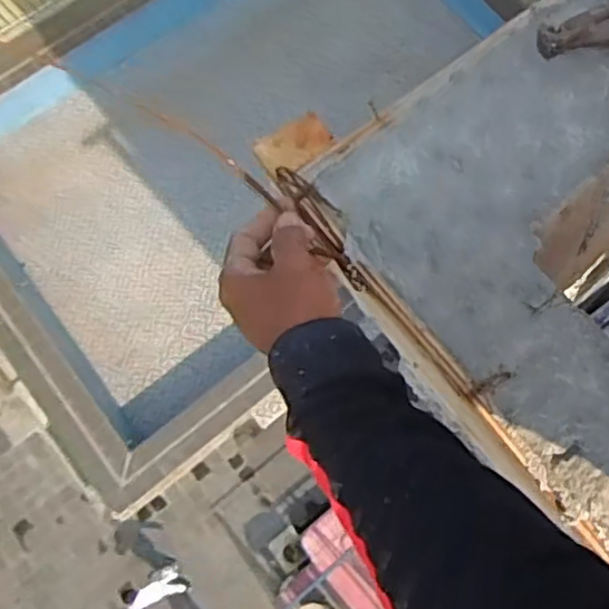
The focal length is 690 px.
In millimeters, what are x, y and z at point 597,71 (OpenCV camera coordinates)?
(237, -190, 515)

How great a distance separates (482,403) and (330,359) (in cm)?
12.6

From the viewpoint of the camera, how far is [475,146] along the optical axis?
523 mm

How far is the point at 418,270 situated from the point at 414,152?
0.317 feet

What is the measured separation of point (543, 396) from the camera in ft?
1.557

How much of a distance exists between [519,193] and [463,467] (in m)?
0.228

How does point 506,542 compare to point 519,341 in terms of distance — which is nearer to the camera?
point 506,542

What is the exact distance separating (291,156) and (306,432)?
0.230m

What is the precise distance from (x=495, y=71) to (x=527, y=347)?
0.227 metres

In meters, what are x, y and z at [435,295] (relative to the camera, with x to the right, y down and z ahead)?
(0.098, -0.007, 0.505)

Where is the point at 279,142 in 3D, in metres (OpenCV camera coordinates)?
(-0.016, -0.127, 0.550)

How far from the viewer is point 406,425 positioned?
404 millimetres

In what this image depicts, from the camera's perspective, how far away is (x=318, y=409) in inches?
16.00

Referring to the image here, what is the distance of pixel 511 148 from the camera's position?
1.685 ft

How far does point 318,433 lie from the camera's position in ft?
1.331

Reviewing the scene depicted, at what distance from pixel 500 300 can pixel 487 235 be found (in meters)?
0.053

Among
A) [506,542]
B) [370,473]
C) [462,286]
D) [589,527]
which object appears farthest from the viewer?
[462,286]

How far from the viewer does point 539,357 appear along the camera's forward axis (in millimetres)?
479

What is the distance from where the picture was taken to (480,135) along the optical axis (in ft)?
1.722

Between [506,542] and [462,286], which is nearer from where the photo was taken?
[506,542]

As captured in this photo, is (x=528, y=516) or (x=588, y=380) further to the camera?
(x=588, y=380)

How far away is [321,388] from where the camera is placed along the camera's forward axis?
413 mm

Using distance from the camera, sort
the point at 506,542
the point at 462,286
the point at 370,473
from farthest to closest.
1. the point at 462,286
2. the point at 370,473
3. the point at 506,542
